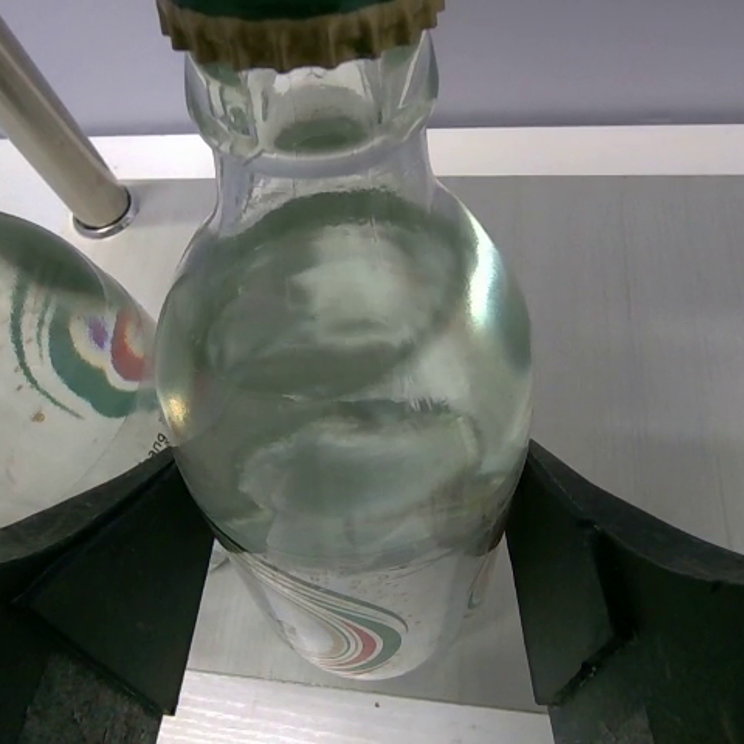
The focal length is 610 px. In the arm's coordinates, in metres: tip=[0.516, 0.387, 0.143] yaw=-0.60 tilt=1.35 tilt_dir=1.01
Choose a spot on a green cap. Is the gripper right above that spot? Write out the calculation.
Green cap: pixel (282, 34)
Where the gripper would land: (361, 444)
Offset right in the image ≈ 0.011 m (measured parallel to the ground, though from here the point appears left of the landing spot)
Offset up in the image ≈ 0.007 m
Image right, in the arm's axes = (cos(yaw), sin(yaw)) = (cos(-0.60), sin(-0.60)) = (0.825, -0.565)
Image up, in the arm's axes = (-sin(yaw), cos(yaw)) = (0.565, 0.825)
Move = offset right × image right + offset up × image up = 0.011 × (0.825, -0.565) + 0.007 × (0.565, 0.825) = (0.013, 0.000) m
Target = tip + move = (0.516, 0.387) + (0.013, 0.000) = (0.529, 0.387) m
Distance to move = √(0.013² + 0.000²) = 0.013 m
Lined up (within 0.02 m)? 0.013 < 0.02, so yes
